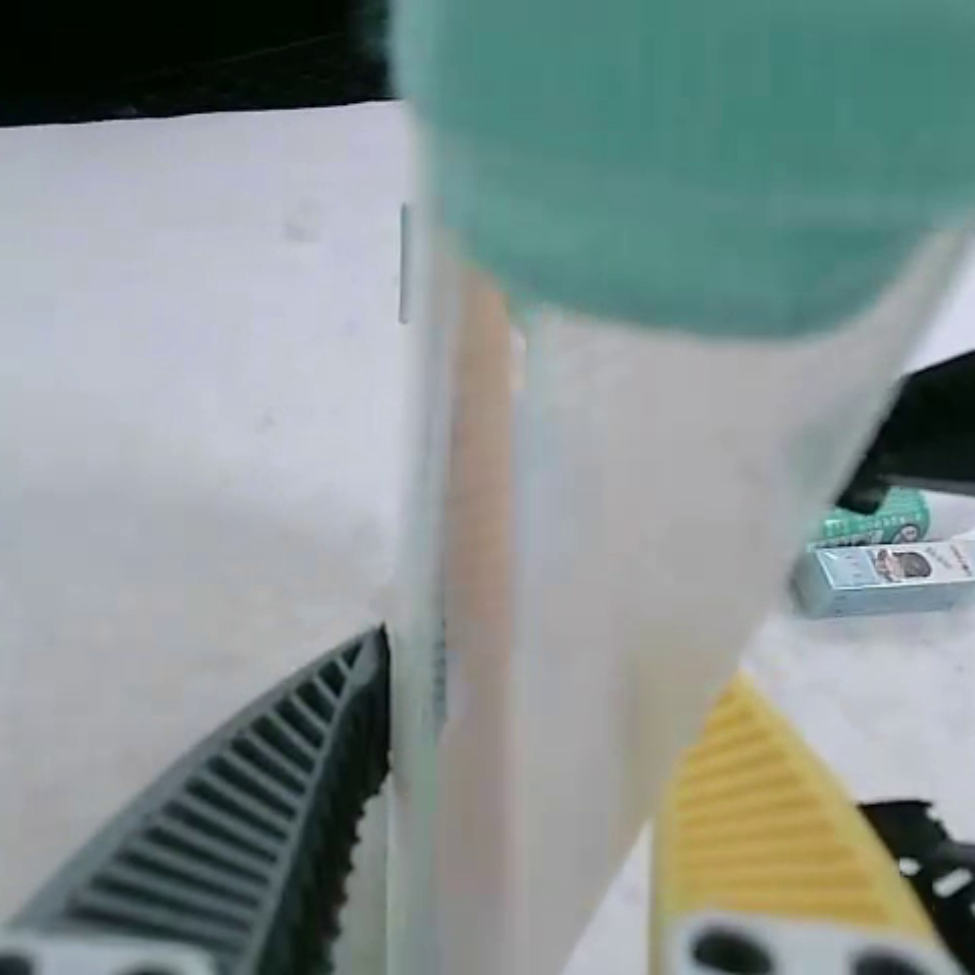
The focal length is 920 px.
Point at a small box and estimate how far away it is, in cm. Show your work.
Pixel: (921, 577)
Endpoints: (895, 546), (899, 613)
Span in the image = sqrt((899 - 895)^2 + (613 - 546)^2) = 67 px
Physical span: about 2.0 cm
Distance from the camera = focal length * physical span / span in the image = 920 * 2.0 / 67 = 27.5 cm
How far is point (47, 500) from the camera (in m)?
0.288
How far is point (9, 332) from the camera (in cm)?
33.7
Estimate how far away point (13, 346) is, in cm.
33.2
